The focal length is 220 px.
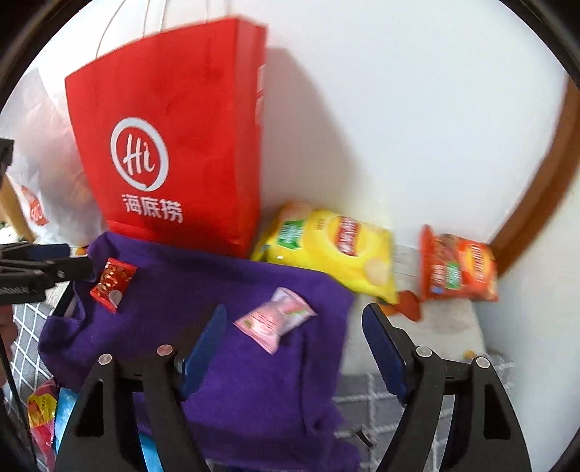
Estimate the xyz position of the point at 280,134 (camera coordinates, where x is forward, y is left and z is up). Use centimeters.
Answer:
(25.1, 1.8, 13.9)

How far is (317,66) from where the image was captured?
18.4cm

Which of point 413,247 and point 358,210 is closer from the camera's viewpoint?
point 358,210

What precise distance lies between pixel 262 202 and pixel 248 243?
0.08 m

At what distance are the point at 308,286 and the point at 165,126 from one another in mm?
214

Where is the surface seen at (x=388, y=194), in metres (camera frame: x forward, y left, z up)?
(0.299, -0.137, 0.078)

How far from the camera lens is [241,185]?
7.82 inches

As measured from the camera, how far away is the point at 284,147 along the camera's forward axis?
264 millimetres

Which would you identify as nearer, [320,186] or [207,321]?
[207,321]

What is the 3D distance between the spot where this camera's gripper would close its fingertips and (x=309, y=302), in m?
0.11

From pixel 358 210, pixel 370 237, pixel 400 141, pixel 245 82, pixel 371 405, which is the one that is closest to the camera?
pixel 245 82

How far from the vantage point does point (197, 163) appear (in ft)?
0.55

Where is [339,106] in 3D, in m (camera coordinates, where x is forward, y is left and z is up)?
(0.219, -0.052, 0.162)

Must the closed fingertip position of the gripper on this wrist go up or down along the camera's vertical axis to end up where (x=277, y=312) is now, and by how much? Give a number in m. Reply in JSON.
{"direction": "down", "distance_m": 0.029}

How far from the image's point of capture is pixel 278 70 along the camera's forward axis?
0.19 m

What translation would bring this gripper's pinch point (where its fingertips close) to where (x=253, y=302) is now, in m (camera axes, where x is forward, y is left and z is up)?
(0.114, 0.047, -0.026)

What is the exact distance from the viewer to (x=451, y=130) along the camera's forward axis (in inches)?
8.27

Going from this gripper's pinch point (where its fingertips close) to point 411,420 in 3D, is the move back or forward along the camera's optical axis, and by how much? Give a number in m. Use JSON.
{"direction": "back", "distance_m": 0.089}

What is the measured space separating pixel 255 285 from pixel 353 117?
230mm

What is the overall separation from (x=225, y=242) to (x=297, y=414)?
0.19 metres

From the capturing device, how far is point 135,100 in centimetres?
12.2

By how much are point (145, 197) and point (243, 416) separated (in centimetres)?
24.5

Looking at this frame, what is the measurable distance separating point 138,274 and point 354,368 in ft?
0.94

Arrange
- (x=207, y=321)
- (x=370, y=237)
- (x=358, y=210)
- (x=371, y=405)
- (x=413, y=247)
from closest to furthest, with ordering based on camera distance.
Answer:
(x=207, y=321), (x=371, y=405), (x=370, y=237), (x=358, y=210), (x=413, y=247)

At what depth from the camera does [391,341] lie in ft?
0.25

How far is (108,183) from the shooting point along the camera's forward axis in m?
0.19
